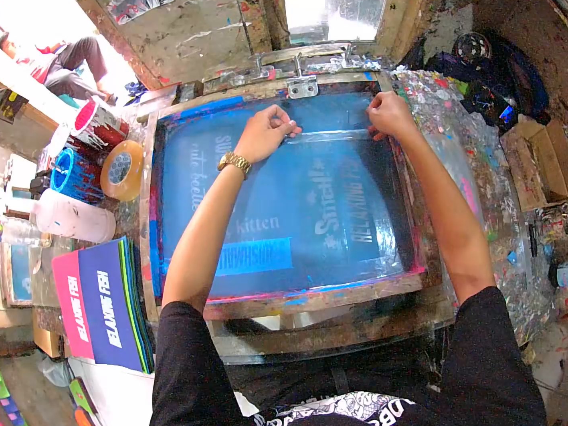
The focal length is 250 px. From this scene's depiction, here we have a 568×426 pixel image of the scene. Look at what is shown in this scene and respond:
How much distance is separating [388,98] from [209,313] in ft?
1.60

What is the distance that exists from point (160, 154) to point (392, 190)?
1.662ft

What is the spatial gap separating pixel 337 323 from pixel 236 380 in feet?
0.84

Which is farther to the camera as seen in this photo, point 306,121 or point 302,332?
point 306,121

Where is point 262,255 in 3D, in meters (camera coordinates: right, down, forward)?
(-0.040, 0.078, 0.444)

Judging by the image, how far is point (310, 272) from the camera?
43.1cm

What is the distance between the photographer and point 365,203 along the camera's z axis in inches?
17.45

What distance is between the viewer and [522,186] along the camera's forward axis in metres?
0.37

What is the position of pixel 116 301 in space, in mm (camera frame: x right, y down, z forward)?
(-371, 188, 422)

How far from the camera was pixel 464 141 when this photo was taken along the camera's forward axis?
441 mm

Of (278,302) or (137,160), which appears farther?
(137,160)

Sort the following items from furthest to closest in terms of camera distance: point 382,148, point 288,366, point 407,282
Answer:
point 382,148
point 288,366
point 407,282

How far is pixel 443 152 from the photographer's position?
1.463 feet

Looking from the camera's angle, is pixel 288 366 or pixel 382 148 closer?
pixel 288 366

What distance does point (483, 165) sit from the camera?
42.5cm

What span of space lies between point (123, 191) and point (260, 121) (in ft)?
1.10

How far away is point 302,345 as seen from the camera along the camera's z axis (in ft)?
1.34

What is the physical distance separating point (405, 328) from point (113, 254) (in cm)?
62.0

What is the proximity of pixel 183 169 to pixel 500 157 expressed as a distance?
0.75 metres

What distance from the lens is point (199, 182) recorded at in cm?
49.2

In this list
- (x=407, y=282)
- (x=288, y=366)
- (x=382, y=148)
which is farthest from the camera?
(x=382, y=148)

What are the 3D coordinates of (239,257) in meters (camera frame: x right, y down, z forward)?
(-0.083, 0.081, 0.447)

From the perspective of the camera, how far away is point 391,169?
0.45m
